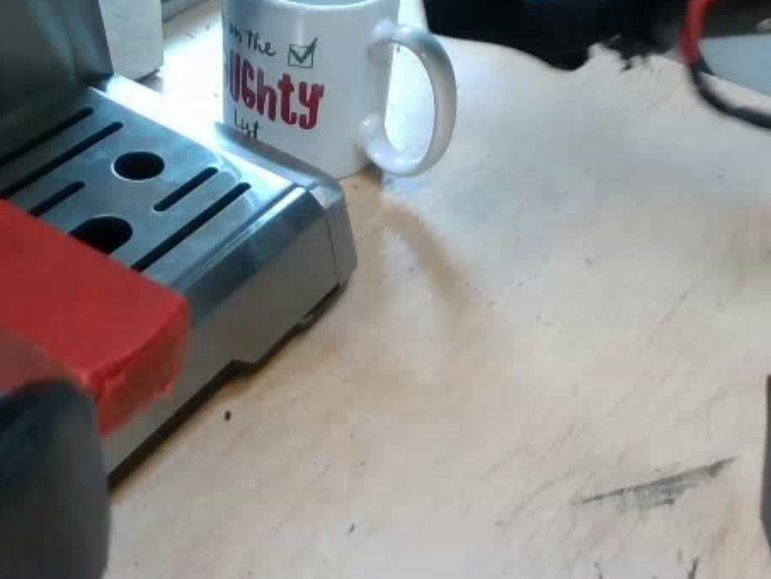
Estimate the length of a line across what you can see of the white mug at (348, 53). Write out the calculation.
True size ≈ 10.1 cm
Edges: (225, 53), (445, 53)
Size in pixels = 445 − 225 = 220 px
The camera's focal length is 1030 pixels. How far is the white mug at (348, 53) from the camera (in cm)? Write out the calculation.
Distance = focal length × true size / size in pixels = 1030 × 10.1 / 220 = 47.3 cm
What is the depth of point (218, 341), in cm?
35.8
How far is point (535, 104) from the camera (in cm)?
57.7
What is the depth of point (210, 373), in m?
0.361
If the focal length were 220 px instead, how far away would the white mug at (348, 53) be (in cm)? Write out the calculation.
Distance = focal length × true size / size in pixels = 220 × 10.1 / 220 = 10.1 cm
